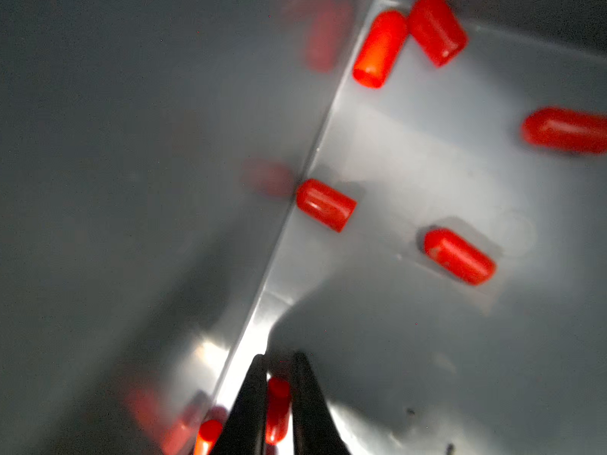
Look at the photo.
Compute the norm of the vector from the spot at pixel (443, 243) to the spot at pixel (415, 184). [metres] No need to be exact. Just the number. 0.02
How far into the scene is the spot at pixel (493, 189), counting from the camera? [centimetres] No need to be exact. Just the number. 8
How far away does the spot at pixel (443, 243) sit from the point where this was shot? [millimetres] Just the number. 79
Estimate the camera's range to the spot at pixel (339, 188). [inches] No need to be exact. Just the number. 4
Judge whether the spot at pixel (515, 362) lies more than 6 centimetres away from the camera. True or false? true
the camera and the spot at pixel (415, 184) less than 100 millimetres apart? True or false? true
